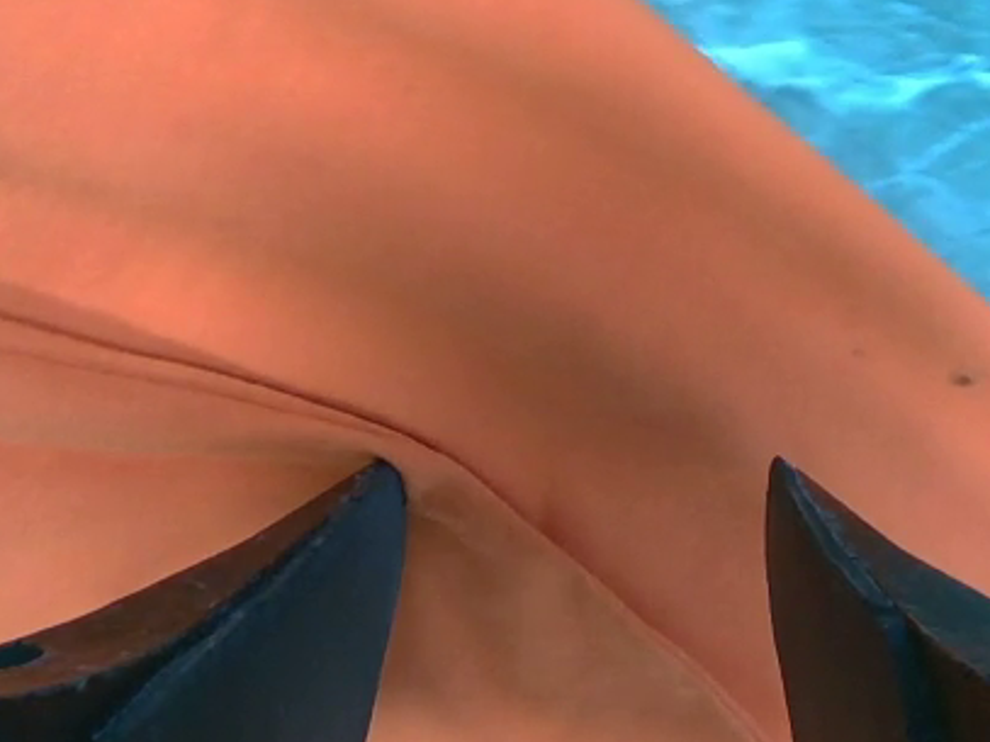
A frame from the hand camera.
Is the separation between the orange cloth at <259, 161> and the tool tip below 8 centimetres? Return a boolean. True
